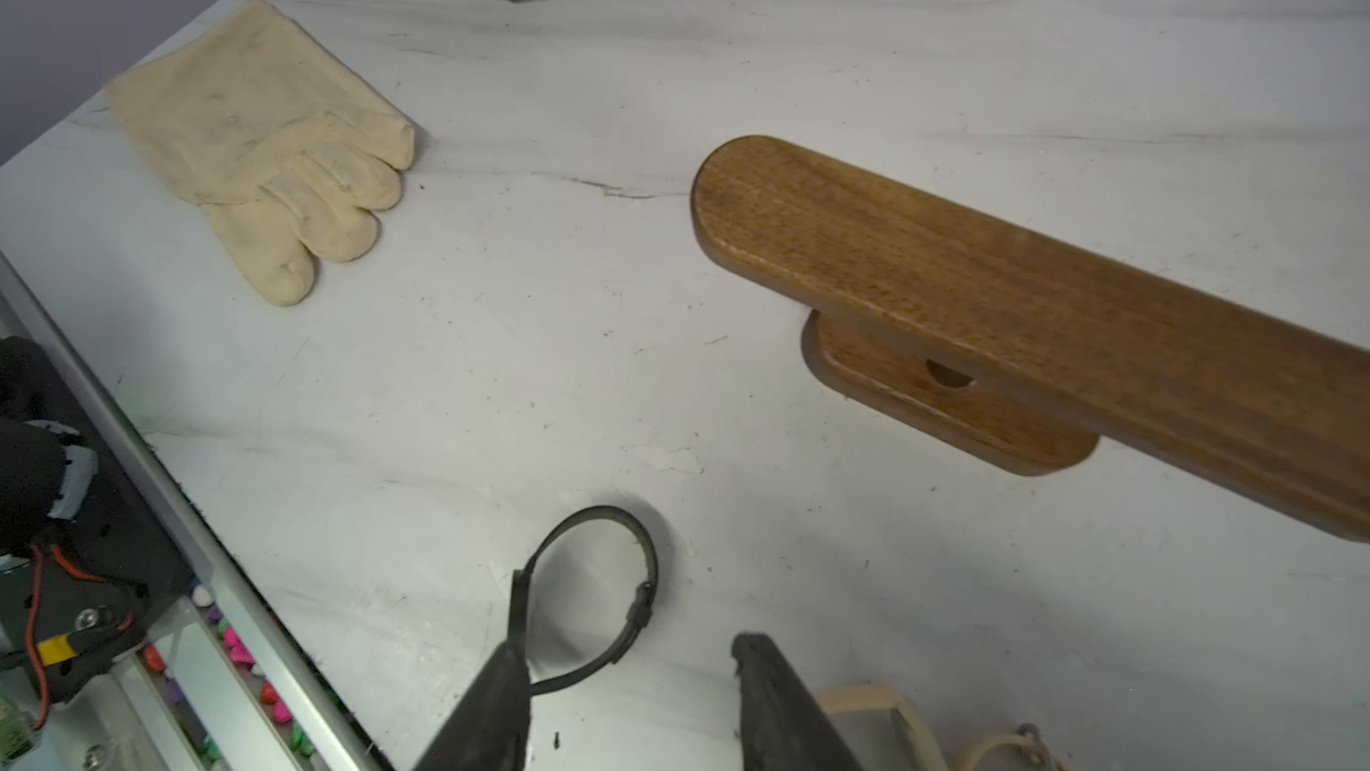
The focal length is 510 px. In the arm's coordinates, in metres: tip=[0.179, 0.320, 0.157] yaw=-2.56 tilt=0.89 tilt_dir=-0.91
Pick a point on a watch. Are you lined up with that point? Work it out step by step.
Watch: pixel (640, 608)
Spot straight below the gripper: (663, 640)
Gap right in the image ~ -0.009 m
Gap up in the image ~ 0.012 m
Image right, in the arm's axes = (cos(yaw), sin(yaw)) = (cos(-2.56), sin(-2.56)) = (-0.836, -0.549)
Image up, in the arm's axes = (-sin(yaw), cos(yaw)) = (0.549, -0.836)
Move = gap right * image right + gap up * image up = -0.009 * (-0.836, -0.549) + 0.012 * (0.549, -0.836) = (0.014, -0.005) m
Target = tip + move = (0.179, 0.320) + (0.014, -0.005) = (0.193, 0.315) m
Distance to move = sqrt(0.014**2 + (-0.005)**2) = 0.015 m
Lined up (within 0.02 m)? 0.015 < 0.02, so yes
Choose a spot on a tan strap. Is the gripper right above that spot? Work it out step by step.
Tan strap: pixel (861, 693)
Spot straight below the gripper: (663, 640)
Gap right in the image ~ 0.076 m
Gap up in the image ~ -0.015 m
Image right, in the arm's axes = (cos(yaw), sin(yaw)) = (cos(-2.56), sin(-2.56)) = (-0.836, -0.549)
Image up, in the arm's axes = (-sin(yaw), cos(yaw)) = (0.549, -0.836)
Move = gap right * image right + gap up * image up = 0.076 * (-0.836, -0.549) + (-0.015) * (0.549, -0.836) = (-0.072, -0.029) m
Target = tip + move = (0.179, 0.320) + (-0.072, -0.029) = (0.107, 0.291) m
Distance to move = sqrt((-0.072)**2 + (-0.029)**2) = 0.078 m
Lined up (within 0.02 m)? 0.078 >= 0.02, so no
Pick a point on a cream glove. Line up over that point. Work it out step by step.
Cream glove: pixel (264, 149)
Spot straight below the gripper: (663, 640)
Gap right in the image ~ -0.252 m
Gap up in the image ~ 0.264 m
Image right, in the arm's axes = (cos(yaw), sin(yaw)) = (cos(-2.56), sin(-2.56)) = (-0.836, -0.549)
Image up, in the arm's axes = (-sin(yaw), cos(yaw)) = (0.549, -0.836)
Move = gap right * image right + gap up * image up = -0.252 * (-0.836, -0.549) + 0.264 * (0.549, -0.836) = (0.356, -0.082) m
Target = tip + move = (0.179, 0.320) + (0.356, -0.082) = (0.535, 0.238) m
Distance to move = sqrt(0.356**2 + (-0.082)**2) = 0.365 m
Lined up to begin with (within 0.02 m)? 0.365 >= 0.02, so no
